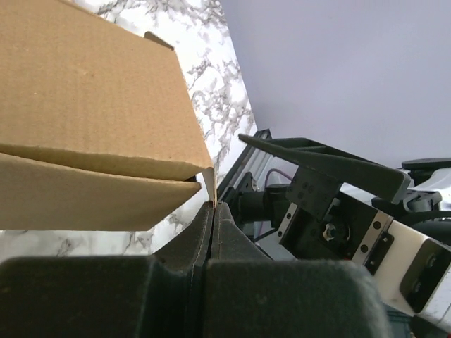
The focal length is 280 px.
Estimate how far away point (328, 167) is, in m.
0.204
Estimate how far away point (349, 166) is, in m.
0.199
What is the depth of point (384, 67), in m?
0.625
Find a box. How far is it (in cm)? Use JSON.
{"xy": [103, 151], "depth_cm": 10.4}
